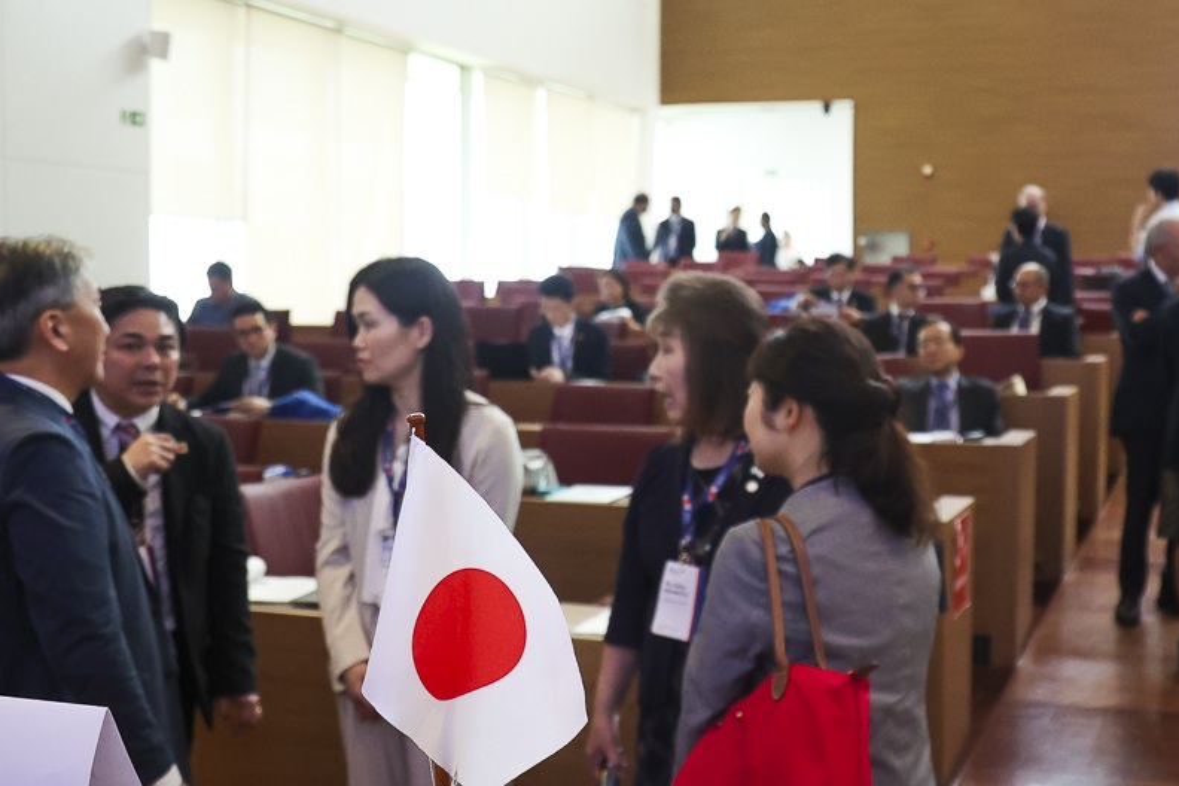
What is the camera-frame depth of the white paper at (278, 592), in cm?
349.4
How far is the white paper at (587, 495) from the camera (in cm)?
473.4
